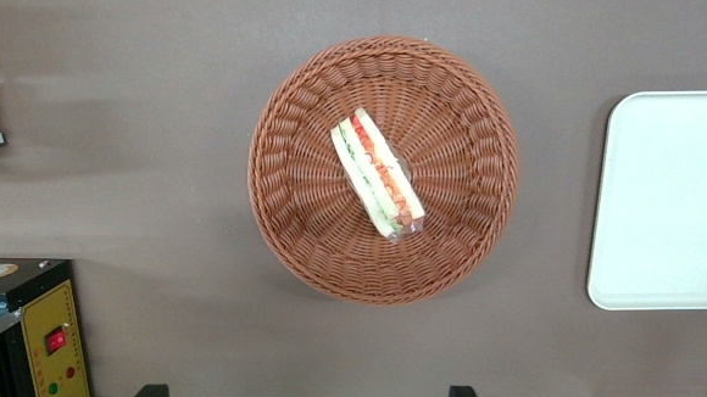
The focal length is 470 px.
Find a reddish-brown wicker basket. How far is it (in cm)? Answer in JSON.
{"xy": [298, 212], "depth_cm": 57.1}
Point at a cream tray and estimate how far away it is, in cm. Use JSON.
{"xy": [668, 199], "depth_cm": 56.3}
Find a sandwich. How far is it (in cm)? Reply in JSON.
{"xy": [376, 173], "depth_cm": 47.6}
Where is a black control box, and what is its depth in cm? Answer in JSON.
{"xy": [28, 358], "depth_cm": 52.0}
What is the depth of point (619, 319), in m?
0.611
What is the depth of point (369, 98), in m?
0.531
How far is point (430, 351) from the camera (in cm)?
63.0
